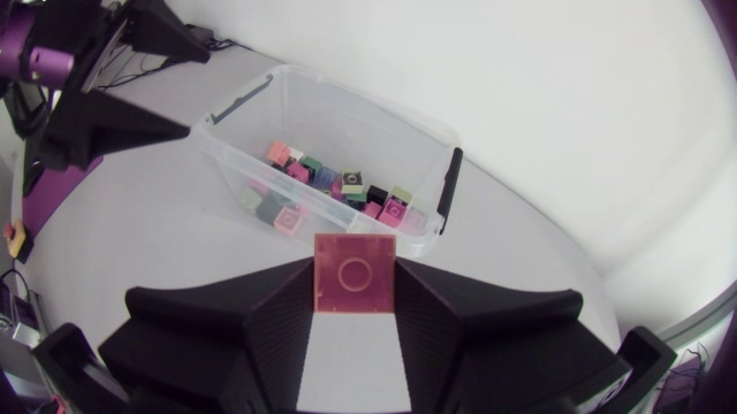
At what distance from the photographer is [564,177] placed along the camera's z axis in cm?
44.3

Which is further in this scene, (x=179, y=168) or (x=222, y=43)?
(x=222, y=43)

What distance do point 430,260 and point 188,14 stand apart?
4.350 feet

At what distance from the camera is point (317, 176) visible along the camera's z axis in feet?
1.40

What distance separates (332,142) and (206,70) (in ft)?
1.80

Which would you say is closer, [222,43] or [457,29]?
[457,29]

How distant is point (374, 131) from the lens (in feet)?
1.17

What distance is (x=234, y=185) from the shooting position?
1.071 feet

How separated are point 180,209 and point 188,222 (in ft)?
0.11

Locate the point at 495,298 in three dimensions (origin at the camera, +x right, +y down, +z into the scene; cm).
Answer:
(3.0, 2.3, 4.8)

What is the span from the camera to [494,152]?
0.53m

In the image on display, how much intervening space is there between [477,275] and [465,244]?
60 millimetres

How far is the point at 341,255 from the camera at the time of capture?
3.68 inches

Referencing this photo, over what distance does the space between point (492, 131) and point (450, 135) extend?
0.26m

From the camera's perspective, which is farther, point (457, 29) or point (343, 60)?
point (343, 60)

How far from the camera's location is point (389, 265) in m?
0.09

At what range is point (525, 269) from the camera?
1.363 feet

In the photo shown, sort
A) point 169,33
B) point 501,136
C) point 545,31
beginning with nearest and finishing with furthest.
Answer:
point 169,33
point 545,31
point 501,136

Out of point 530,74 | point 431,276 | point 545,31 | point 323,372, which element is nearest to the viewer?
point 431,276

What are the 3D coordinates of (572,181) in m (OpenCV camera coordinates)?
(0.472, -0.028, 0.433)

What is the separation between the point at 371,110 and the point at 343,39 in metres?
0.34

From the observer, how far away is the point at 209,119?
26.0cm

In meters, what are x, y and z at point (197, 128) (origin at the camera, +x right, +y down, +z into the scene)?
(-0.175, -0.072, 0.241)
